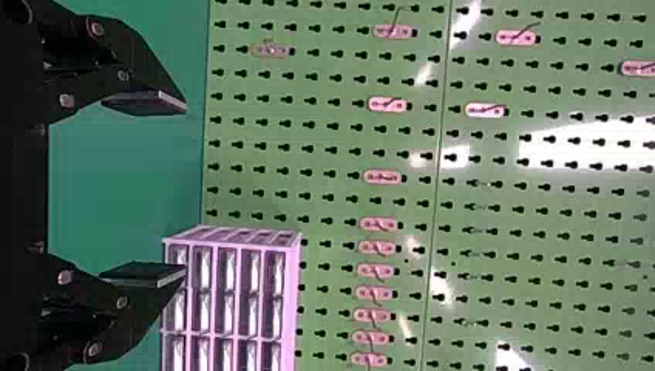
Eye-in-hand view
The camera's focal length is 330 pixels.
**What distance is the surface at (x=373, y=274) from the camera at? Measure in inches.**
28in.

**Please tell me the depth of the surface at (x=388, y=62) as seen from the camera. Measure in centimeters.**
68cm.

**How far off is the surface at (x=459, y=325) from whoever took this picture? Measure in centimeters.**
71cm.

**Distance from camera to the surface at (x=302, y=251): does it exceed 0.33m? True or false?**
True.

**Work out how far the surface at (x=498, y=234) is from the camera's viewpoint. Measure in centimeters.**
70cm.

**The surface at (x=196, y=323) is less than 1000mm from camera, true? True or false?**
True.

